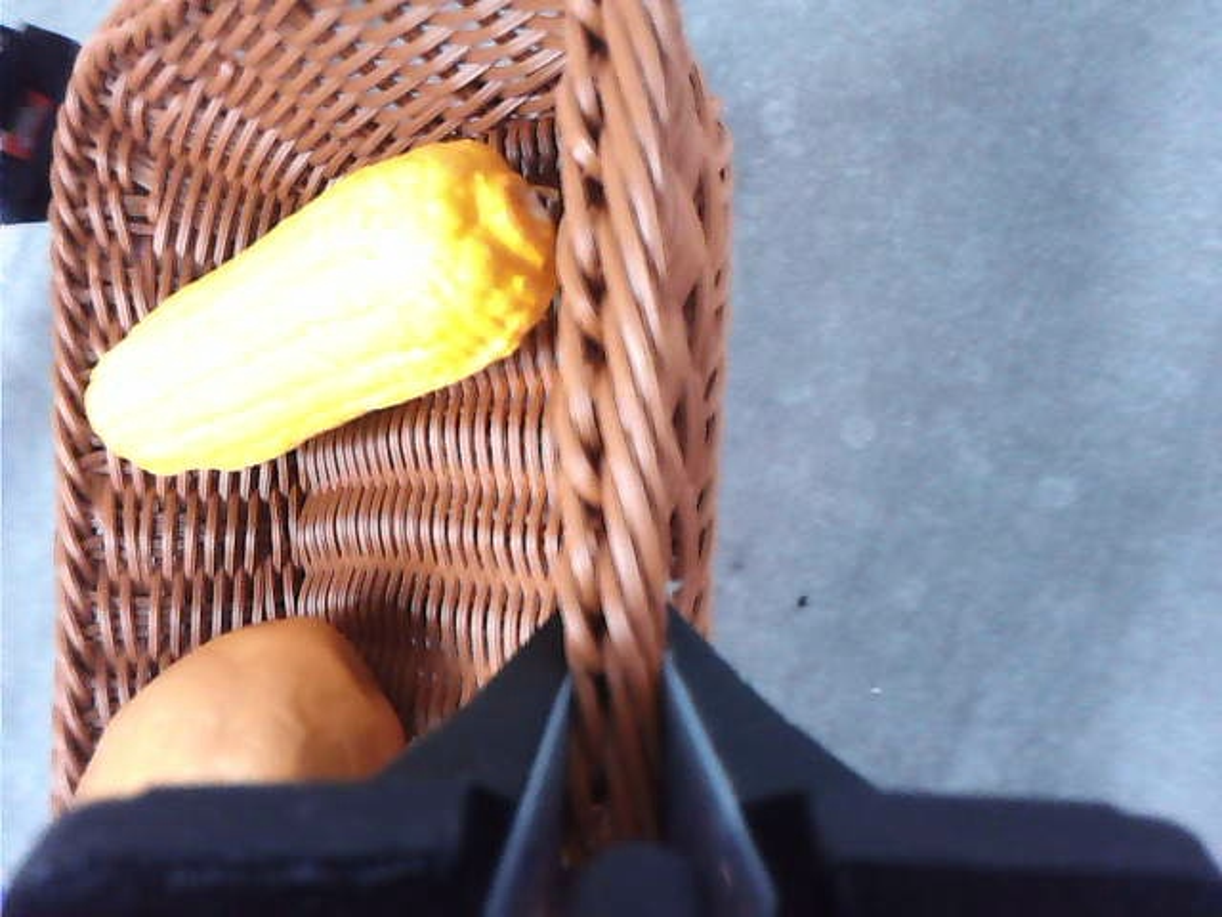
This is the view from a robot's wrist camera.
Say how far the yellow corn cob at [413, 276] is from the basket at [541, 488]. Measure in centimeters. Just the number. 5
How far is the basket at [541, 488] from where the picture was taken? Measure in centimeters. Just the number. 18
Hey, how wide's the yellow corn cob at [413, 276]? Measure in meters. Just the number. 0.04
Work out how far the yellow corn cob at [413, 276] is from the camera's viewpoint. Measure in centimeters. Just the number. 15
